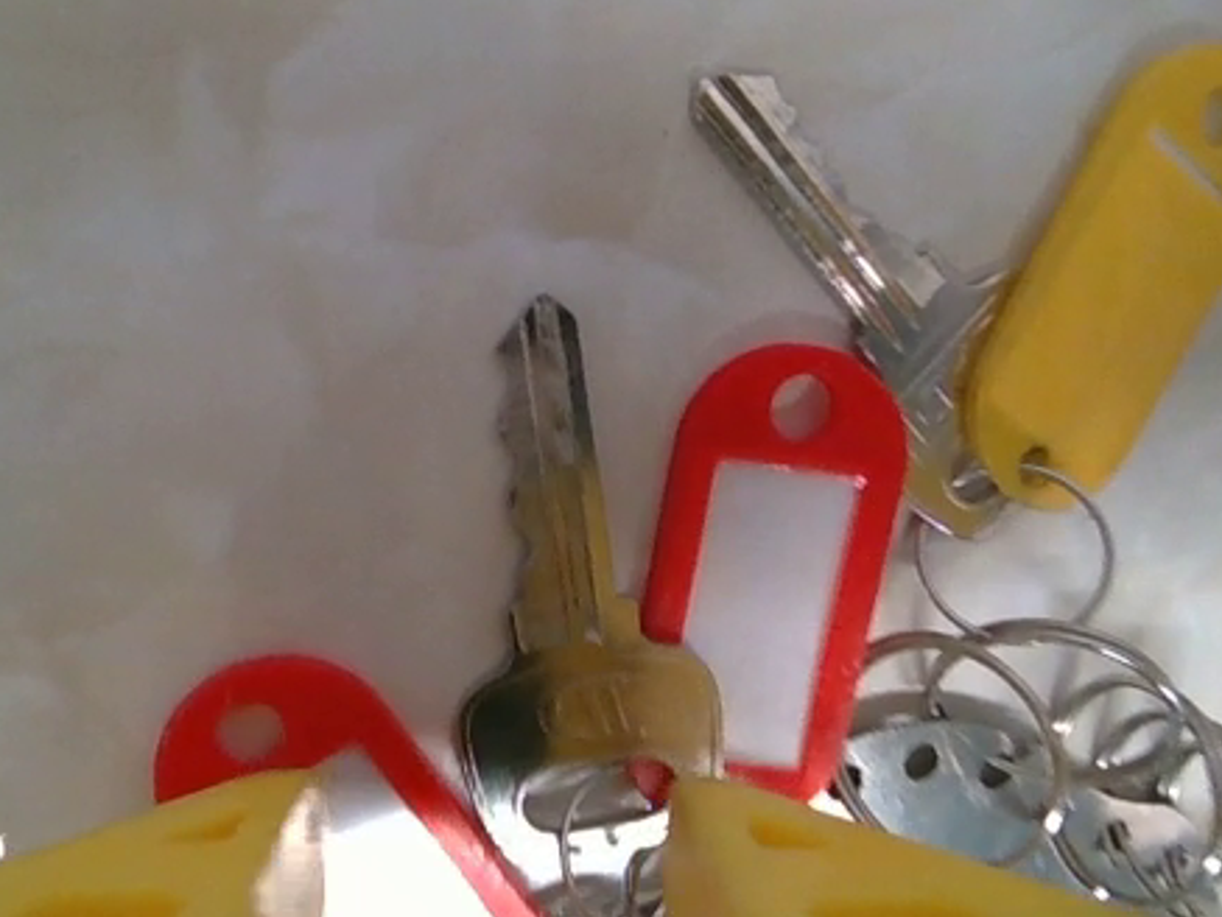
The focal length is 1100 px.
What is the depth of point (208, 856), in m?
0.076
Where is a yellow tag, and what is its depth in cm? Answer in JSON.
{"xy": [1167, 197], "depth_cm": 10.7}
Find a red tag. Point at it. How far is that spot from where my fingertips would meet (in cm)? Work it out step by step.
Where the fingertips would meet: pixel (496, 829), depth ~ 9.4 cm
Red tag: pixel (789, 459), depth ~ 10.5 cm
Forward = object depth - fingertip depth = 10.5 - 9.4 = 1.1 cm
Right of the fingertips ~ 2.8 cm
Down from the fingertips ~ -3.1 cm
Total distance = sqrt(forward**2 + right**2 + down**2) = sqrt(1.1**2 + 2.8**2 + (-3.1)**2) = 4.3 cm
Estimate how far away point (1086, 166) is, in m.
0.106
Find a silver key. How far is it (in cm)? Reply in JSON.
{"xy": [918, 314], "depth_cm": 10.6}
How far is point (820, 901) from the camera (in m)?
0.070
